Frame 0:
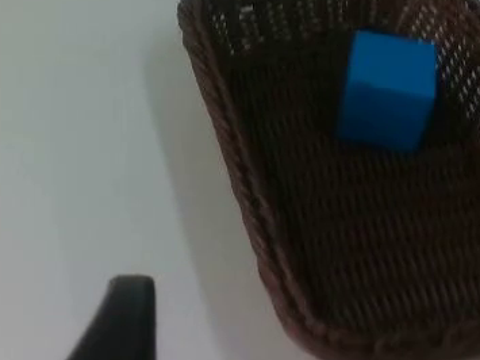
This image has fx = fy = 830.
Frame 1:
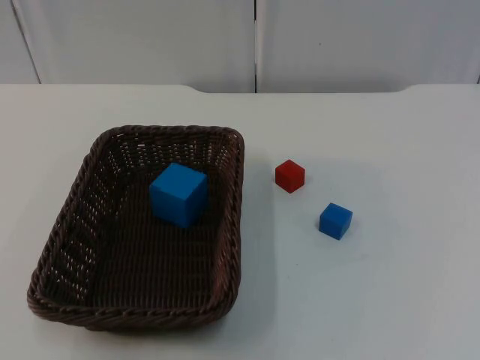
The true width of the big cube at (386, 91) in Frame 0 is 2 inches.
